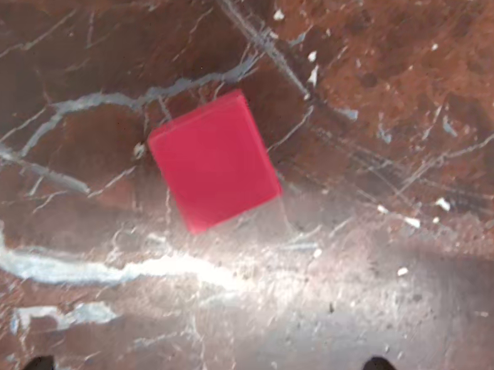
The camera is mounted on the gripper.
The physical width of the red cube near (210, 149) comes out to 0.030 m.
Relative to the camera, the red cube near (210, 149) sits at a depth of 0.120 m.
